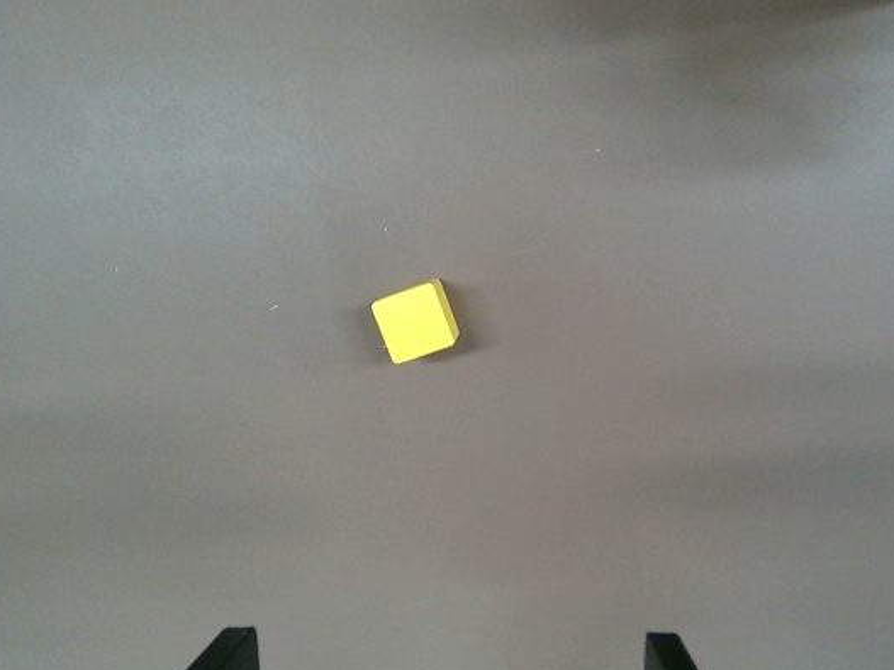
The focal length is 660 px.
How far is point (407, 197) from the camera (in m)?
0.510
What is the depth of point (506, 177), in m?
0.504
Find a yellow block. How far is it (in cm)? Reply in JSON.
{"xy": [414, 321], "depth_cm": 48.9}
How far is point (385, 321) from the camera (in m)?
0.491
